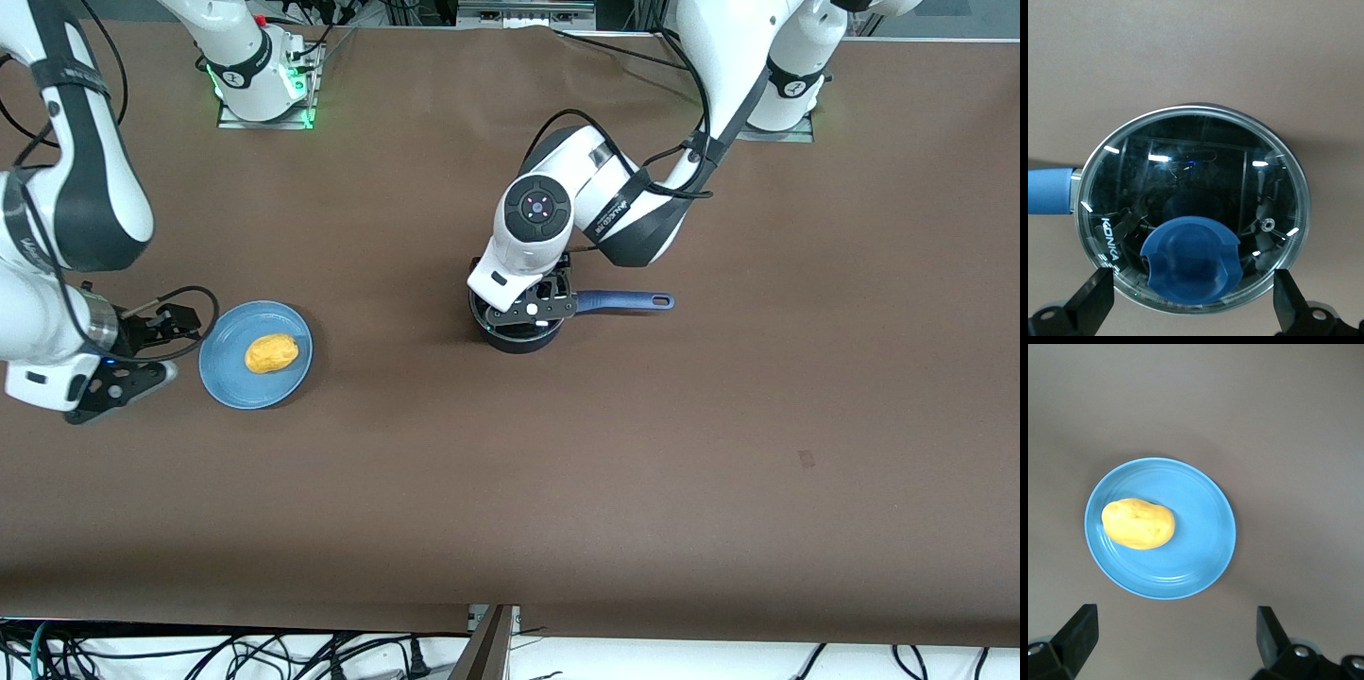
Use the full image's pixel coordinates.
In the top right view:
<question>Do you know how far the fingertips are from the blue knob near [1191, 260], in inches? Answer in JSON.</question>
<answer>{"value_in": 0.4}</answer>
